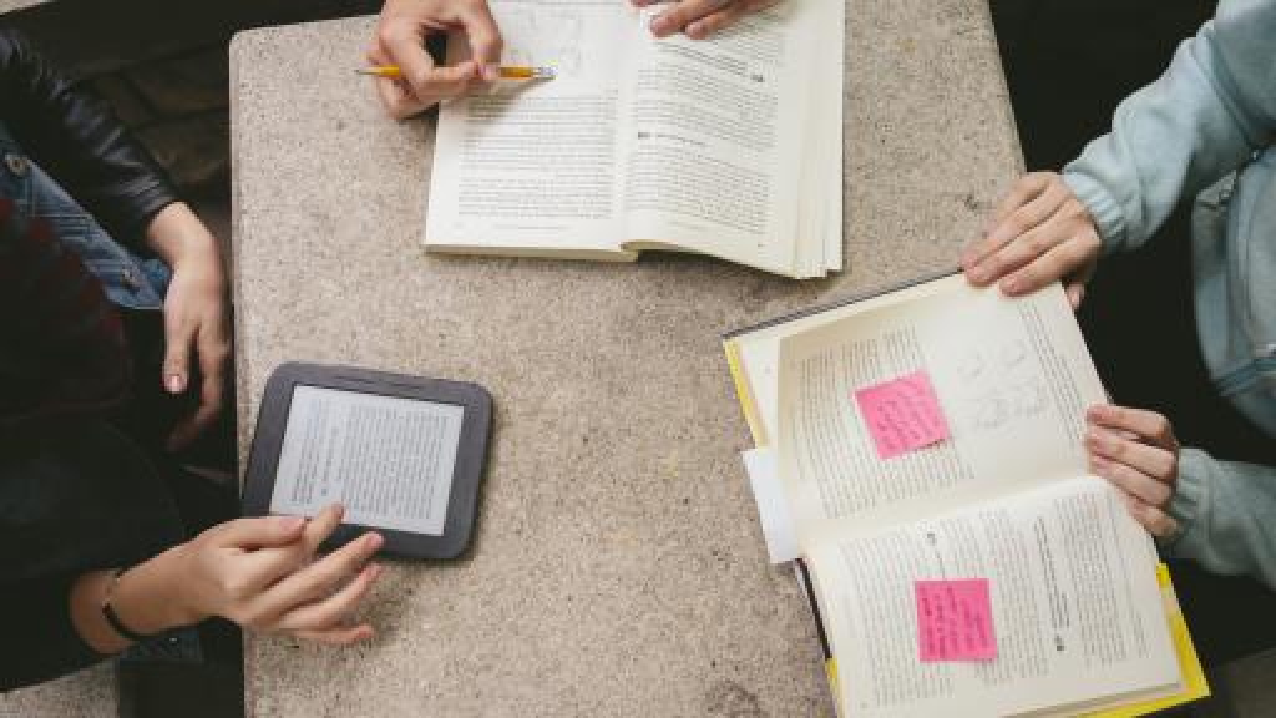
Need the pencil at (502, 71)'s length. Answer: 146 millimetres
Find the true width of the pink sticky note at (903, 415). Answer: 57 millimetres
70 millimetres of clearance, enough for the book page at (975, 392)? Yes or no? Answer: No
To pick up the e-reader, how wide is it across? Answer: 114 millimetres
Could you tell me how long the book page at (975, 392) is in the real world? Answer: 218 millimetres
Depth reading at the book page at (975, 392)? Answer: 887 millimetres
